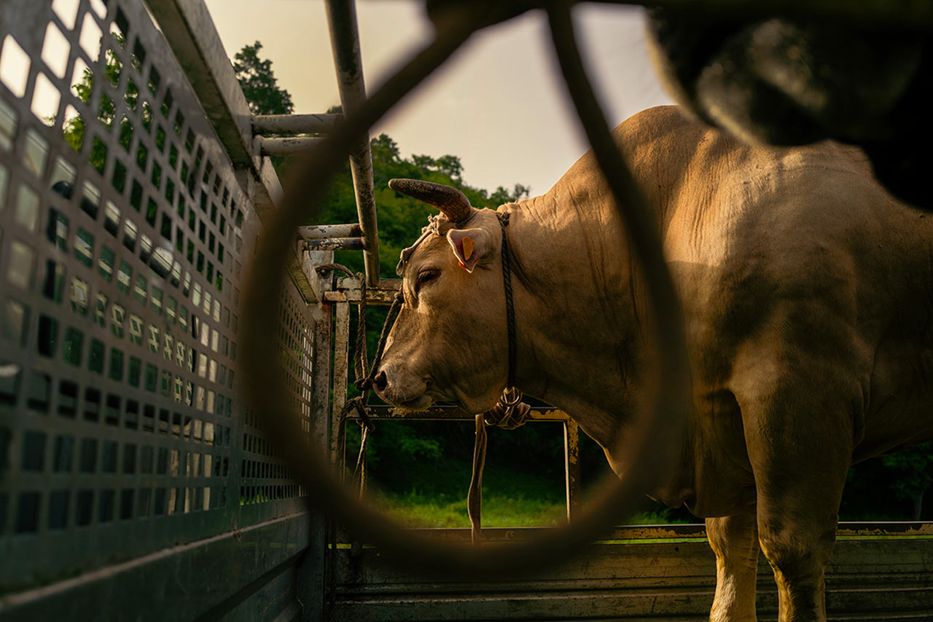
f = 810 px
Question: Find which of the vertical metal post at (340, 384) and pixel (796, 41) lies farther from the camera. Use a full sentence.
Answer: In terms of distance to the camera, between the vertical metal post at (340, 384) and pixel (796, 41) the larger belongs to the vertical metal post at (340, 384).

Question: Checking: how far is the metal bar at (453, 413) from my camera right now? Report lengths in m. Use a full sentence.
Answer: Seen from the camera, the metal bar at (453, 413) lies at a depth of 2.30m.

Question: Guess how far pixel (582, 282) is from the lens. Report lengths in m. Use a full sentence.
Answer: The distance between the lens and pixel (582, 282) is 1.85m.

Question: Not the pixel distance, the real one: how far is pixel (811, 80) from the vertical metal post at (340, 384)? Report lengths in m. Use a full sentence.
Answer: Pixel (811, 80) and the vertical metal post at (340, 384) are 1.63m apart.

